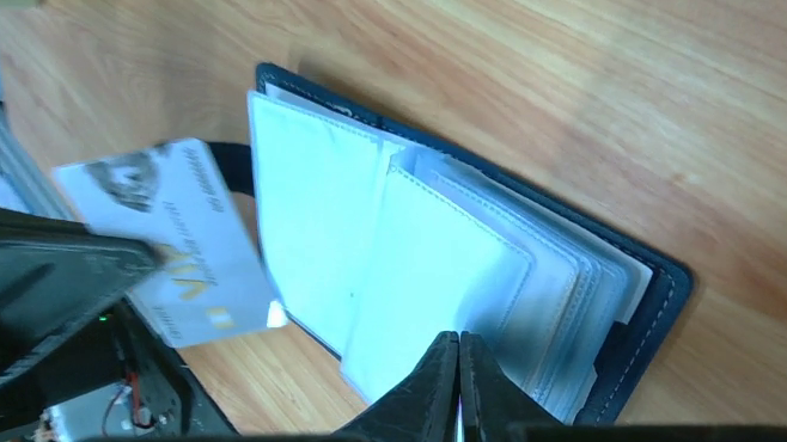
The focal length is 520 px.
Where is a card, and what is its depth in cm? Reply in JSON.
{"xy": [148, 194], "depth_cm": 18.4}
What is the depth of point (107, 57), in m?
0.289
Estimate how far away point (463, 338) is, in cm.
13.6
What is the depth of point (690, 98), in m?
0.106
